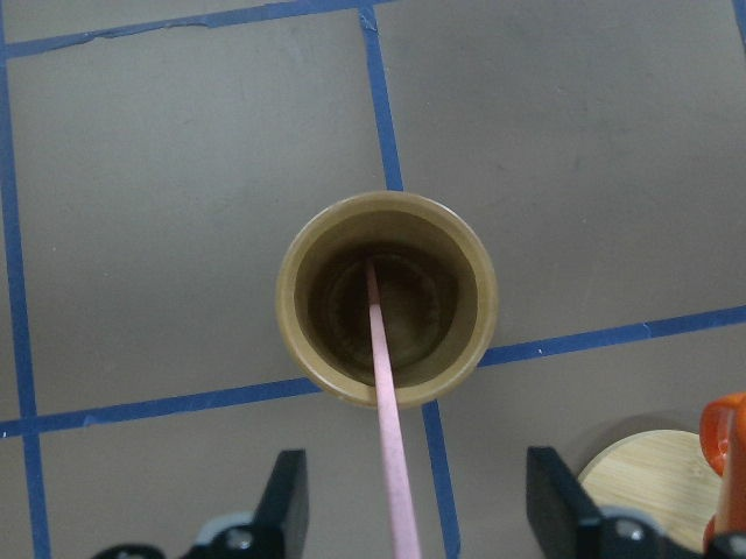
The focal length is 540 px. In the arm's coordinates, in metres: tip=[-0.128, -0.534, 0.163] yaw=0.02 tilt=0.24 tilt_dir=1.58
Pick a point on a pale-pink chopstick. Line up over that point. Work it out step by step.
Pale-pink chopstick: at (402, 521)
Going straight down, the gripper lands at: (416, 478)
Gap right in the picture: about -0.005 m
Gap up in the picture: about -0.008 m
Picture right, in the arm's axes = (cos(yaw), sin(yaw)) = (cos(0.02), sin(0.02)) = (1.000, 0.020)
Picture up, in the arm's axes = (-sin(yaw), cos(yaw)) = (-0.020, 1.000)
Move = gap right * picture right + gap up * picture up = -0.005 * (1.000, 0.020) + (-0.008) * (-0.020, 1.000) = (-0.005, -0.008) m
Goal = tip + move = (-0.128, -0.534) + (-0.005, -0.008) = (-0.133, -0.542) m
Length of the move = sqrt((-0.005)^2 + (-0.008)^2) = 0.009 m
Lined up to begin with (within 0.02 m)? 0.009 < 0.02, so yes
